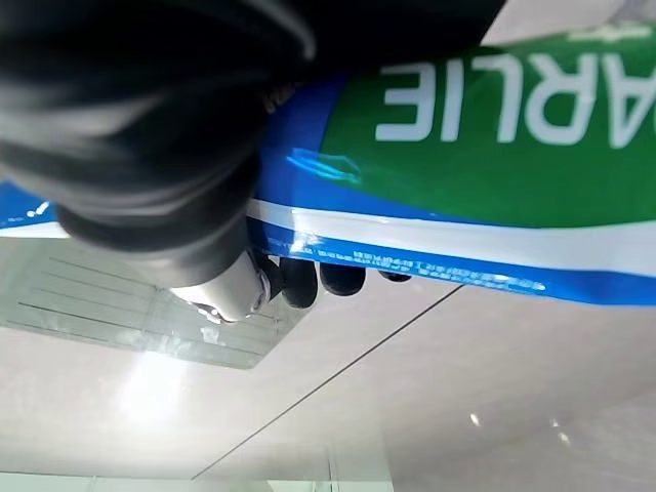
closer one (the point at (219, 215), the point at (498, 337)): the point at (219, 215)
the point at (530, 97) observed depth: 7.2 cm
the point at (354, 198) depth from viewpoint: 8.7 cm
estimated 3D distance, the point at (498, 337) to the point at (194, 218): 66.4 cm
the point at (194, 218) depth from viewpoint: 7.1 cm
